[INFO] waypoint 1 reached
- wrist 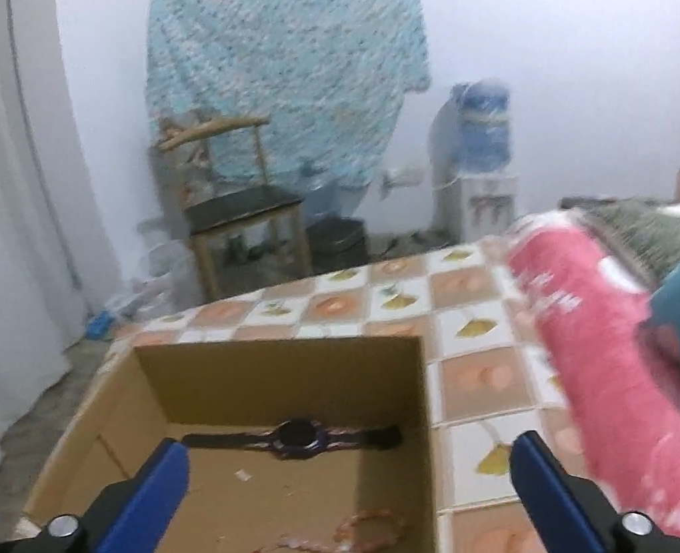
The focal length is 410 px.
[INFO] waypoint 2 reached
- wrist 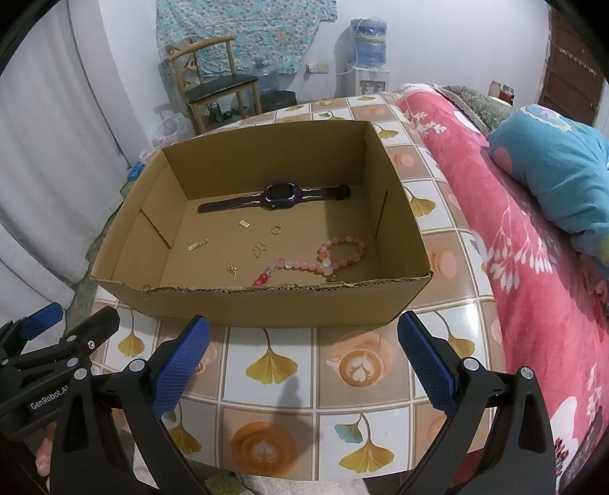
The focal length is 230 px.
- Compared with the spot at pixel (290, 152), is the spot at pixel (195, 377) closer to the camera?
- yes
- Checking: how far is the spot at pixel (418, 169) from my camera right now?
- 0.333 m
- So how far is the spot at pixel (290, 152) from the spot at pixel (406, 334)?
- 0.273 m
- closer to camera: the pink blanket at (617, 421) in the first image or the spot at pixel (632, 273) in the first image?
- the pink blanket at (617, 421) in the first image
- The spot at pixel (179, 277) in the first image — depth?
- 1.596 m
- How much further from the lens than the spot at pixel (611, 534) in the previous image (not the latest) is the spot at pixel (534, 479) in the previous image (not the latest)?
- 0.029 m
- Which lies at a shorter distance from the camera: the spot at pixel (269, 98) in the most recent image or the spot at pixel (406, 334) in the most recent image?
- the spot at pixel (406, 334) in the most recent image
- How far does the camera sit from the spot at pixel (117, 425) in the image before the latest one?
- 0.336 m
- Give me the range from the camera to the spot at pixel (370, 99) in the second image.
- 0.497 m
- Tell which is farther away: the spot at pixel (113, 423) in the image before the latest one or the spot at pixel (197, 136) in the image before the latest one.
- the spot at pixel (197, 136) in the image before the latest one
